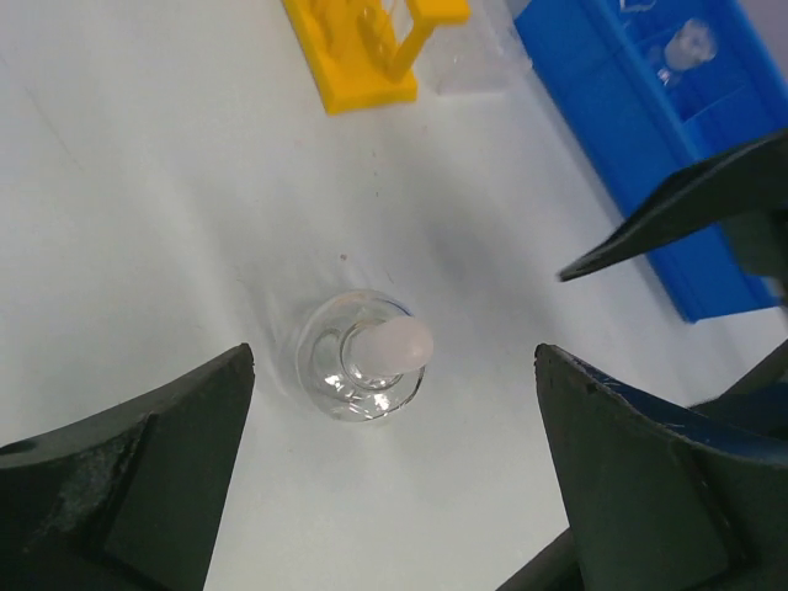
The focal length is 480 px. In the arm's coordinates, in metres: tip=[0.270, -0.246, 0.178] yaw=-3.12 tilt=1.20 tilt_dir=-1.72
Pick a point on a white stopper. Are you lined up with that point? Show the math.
White stopper: at (395, 347)
Where the gripper would land if lowered straight down: (290, 399)
Offset right in the image ≈ 0.030 m
Offset up in the image ≈ 0.017 m
Image right, in the arm's axes = (cos(yaw), sin(yaw)) = (cos(-3.12), sin(-3.12)) = (-1.000, -0.022)
Image up, in the arm's axes = (-sin(yaw), cos(yaw)) = (0.022, -1.000)
Move = offset right · image right + offset up · image up = 0.030 · (-1.000, -0.022) + 0.017 · (0.022, -1.000) = (-0.030, -0.018) m
New position = tip + move = (0.270, -0.246) + (-0.030, -0.018) = (0.240, -0.264) m
Distance to move = √((-0.030)² + (-0.018)²) = 0.035 m
Lined up (within 0.02 m)? 0.035 ≥ 0.02, so no
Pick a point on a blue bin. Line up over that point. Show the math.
Blue bin: at (642, 129)
Where the gripper would land if lowered straight down: (290, 399)
Offset right in the image ≈ 0.264 m
Offset up in the image ≈ 0.221 m
Image right, in the arm's axes = (cos(yaw), sin(yaw)) = (cos(-3.12), sin(-3.12)) = (-1.000, -0.022)
Image up, in the arm's axes = (-sin(yaw), cos(yaw)) = (0.022, -1.000)
Move = offset right · image right + offset up · image up = 0.264 · (-1.000, -0.022) + 0.221 · (0.022, -1.000) = (-0.259, -0.227) m
New position = tip + move = (0.270, -0.246) + (-0.259, -0.227) = (0.011, -0.473) m
Distance to move = √((-0.259)² + (-0.227)²) = 0.344 m
Already lined up (within 0.02 m)? 0.344 ≥ 0.02, so no
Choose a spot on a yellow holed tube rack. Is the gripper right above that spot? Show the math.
Yellow holed tube rack: at (357, 58)
Where the gripper would land if lowered straight down: (290, 399)
Offset right in the image ≈ 0.030 m
Offset up in the image ≈ 0.244 m
Image right, in the arm's axes = (cos(yaw), sin(yaw)) = (cos(-3.12), sin(-3.12)) = (-1.000, -0.022)
Image up, in the arm's axes = (-sin(yaw), cos(yaw)) = (0.022, -1.000)
Move = offset right · image right + offset up · image up = 0.030 · (-1.000, -0.022) + 0.244 · (0.022, -1.000) = (-0.025, -0.245) m
New position = tip + move = (0.270, -0.246) + (-0.025, -0.245) = (0.245, -0.491) m
Distance to move = √((-0.025)² + (-0.245)²) = 0.246 m
Lined up (within 0.02 m)? 0.246 ≥ 0.02, so no
